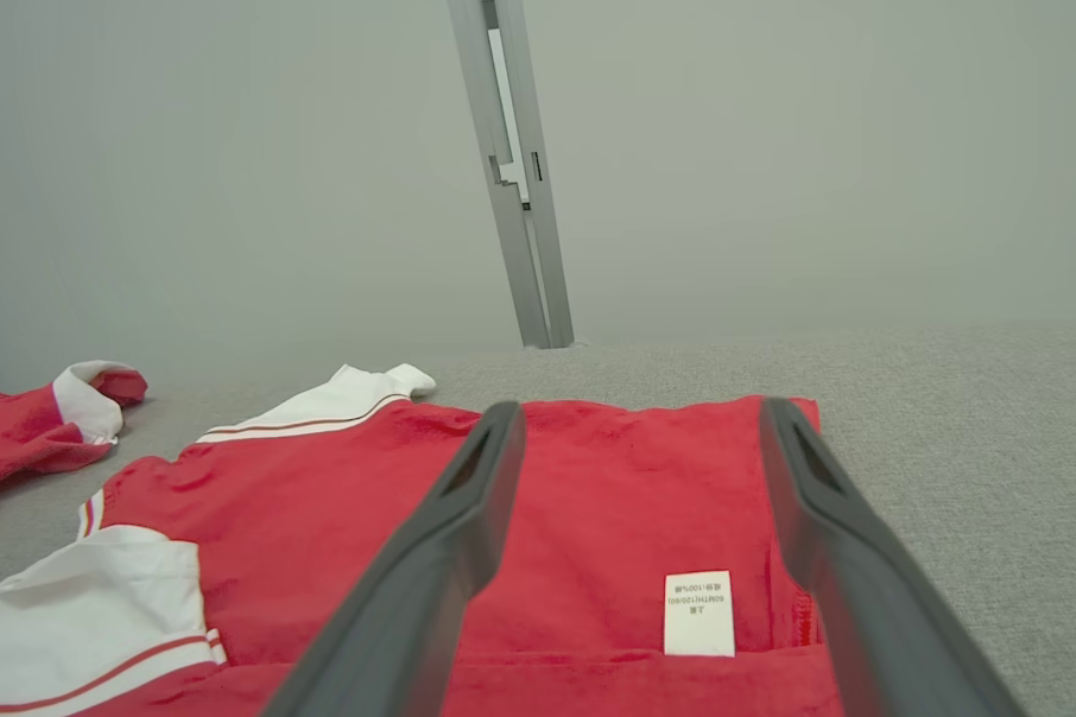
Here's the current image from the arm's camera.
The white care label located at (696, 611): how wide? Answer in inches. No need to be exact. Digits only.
1

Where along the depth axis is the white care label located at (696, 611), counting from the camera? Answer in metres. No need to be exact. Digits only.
0.22

